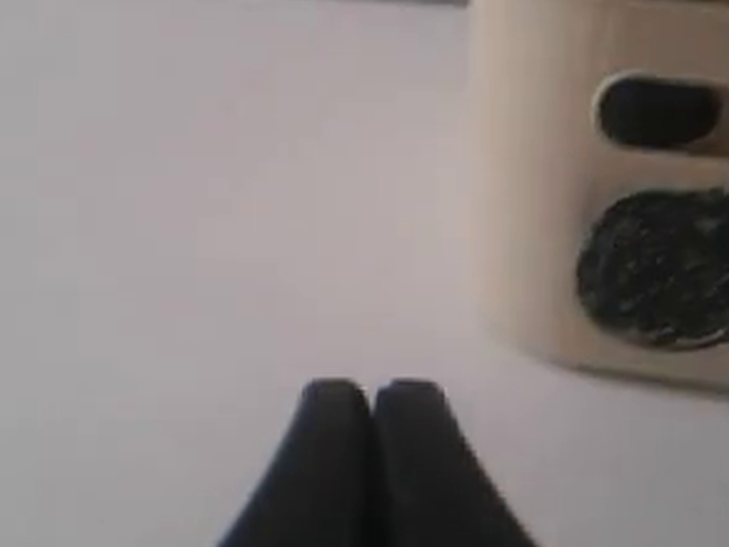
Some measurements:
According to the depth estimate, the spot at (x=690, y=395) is 0.433 m from the camera.
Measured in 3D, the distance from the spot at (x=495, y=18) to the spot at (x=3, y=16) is 0.412 m.
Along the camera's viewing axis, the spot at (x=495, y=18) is 0.379 m out.
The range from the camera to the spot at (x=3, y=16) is 0.700 m.
